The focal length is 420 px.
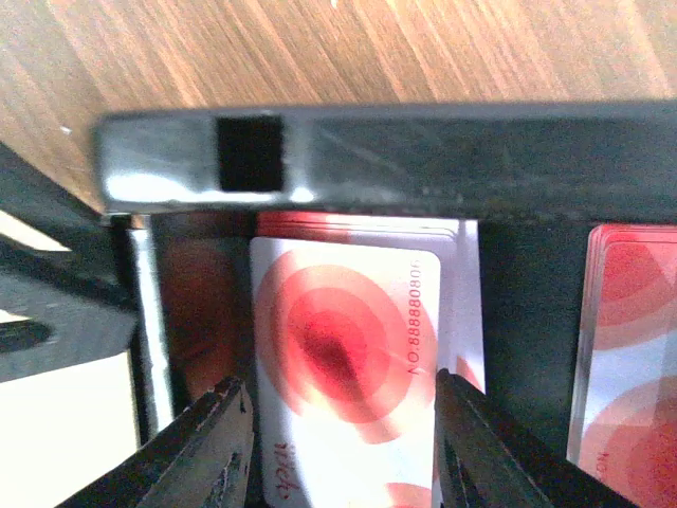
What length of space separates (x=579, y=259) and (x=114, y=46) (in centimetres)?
14.1

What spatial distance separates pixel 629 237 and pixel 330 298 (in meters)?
0.074

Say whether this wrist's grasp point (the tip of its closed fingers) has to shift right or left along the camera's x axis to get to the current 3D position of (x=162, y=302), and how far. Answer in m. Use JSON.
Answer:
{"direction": "left", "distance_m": 0.036}

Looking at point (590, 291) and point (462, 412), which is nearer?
point (462, 412)

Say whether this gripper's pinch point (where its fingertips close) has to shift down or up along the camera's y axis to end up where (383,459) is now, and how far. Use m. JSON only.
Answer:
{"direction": "down", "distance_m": 0.019}

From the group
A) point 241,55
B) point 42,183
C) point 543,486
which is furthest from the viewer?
point 241,55

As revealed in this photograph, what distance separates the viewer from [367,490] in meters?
0.107

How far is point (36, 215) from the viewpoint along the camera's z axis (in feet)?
0.310

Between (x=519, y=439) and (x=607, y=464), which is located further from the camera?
(x=607, y=464)

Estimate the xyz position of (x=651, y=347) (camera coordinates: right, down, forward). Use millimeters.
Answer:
(78, 23, 102)

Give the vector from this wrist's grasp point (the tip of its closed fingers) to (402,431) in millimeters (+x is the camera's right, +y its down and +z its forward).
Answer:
(15, 10, 6)

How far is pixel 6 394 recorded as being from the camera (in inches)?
6.04

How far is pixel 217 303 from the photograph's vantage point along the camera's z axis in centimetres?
9.6

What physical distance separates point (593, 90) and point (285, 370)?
0.339 ft

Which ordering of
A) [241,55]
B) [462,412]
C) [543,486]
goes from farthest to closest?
1. [241,55]
2. [462,412]
3. [543,486]

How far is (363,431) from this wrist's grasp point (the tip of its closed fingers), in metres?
0.015

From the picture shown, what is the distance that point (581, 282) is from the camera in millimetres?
103

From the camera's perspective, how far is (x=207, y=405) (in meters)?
0.074

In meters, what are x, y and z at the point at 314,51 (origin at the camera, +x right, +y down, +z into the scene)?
(-0.007, -0.054, 0.110)

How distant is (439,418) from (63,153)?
0.441 ft

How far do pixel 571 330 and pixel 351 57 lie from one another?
0.091 m

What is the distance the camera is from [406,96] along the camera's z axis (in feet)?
0.354

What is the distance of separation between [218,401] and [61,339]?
0.122ft

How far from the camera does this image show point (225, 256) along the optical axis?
0.316 ft

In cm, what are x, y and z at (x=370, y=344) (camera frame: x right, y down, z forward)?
(0.7, 2.1, 10.0)

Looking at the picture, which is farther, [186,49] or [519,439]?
[186,49]

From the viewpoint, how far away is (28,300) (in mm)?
75
